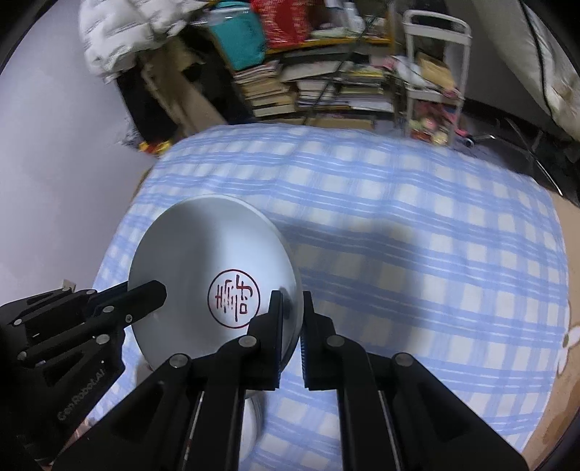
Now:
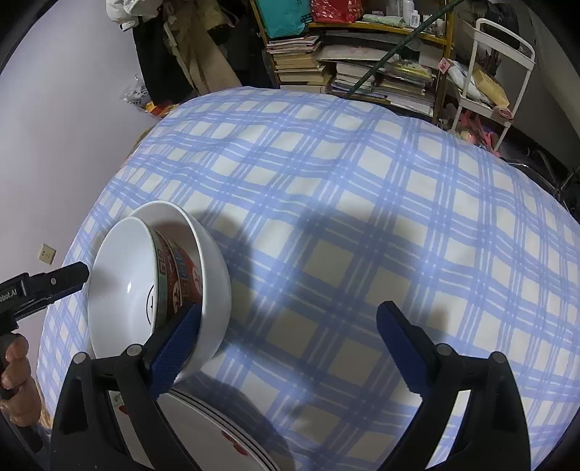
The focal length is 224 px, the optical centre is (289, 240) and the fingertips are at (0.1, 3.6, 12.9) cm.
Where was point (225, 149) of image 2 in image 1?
[206, 184]
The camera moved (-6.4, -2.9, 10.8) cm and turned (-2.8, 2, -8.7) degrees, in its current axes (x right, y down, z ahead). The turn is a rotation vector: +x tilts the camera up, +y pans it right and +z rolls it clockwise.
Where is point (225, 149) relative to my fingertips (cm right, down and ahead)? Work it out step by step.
Match in image 1: (206, 184)
Lens distortion: too large to triangulate
Depth by eye ≈ 24.2 cm
Right of the camera ≈ -7.5 cm
Down from the camera ≈ -10.8 cm
From the fingertips = (right, down, depth) − fingertips = (-7.5, -10.8, 24.2) − (0.1, 3.6, 12.9) = (-7.6, -14.4, 11.3) cm
Between the fingers? no
